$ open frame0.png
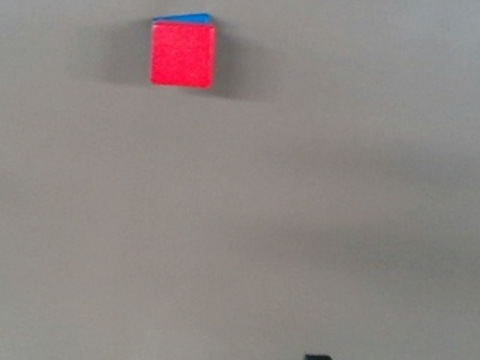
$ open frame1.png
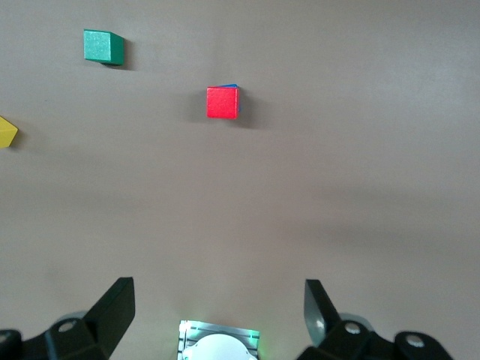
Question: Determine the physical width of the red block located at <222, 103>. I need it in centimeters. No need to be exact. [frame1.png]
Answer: 5 cm

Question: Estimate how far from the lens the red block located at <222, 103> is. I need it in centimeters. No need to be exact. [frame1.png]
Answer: 47 cm

